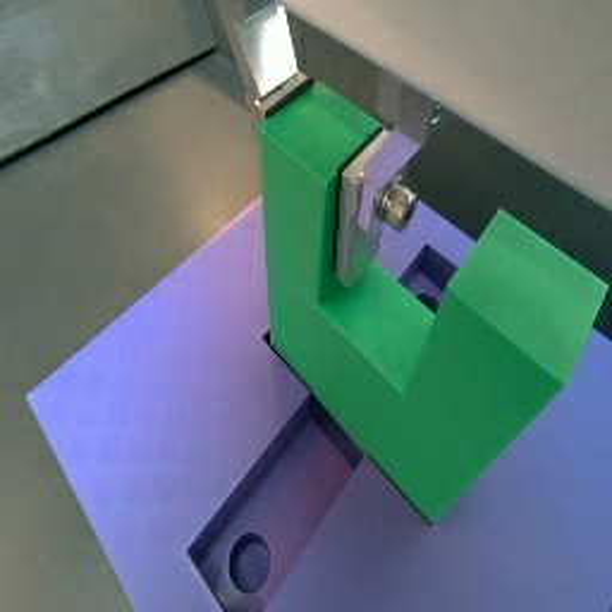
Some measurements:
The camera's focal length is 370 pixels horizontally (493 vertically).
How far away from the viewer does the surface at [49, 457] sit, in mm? 218 mm
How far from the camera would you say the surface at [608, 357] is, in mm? 197 mm
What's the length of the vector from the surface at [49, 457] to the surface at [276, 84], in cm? 20.8 cm
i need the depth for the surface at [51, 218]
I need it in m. 0.309 m
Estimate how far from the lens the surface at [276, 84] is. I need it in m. 0.128 m
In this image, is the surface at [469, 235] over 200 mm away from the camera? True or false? true
